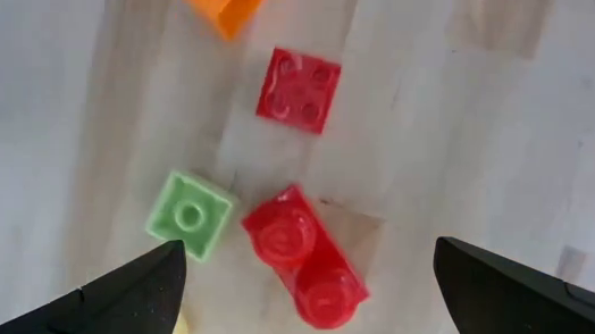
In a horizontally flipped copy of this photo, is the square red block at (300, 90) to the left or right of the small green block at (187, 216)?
left
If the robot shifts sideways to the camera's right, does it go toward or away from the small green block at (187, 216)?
away from
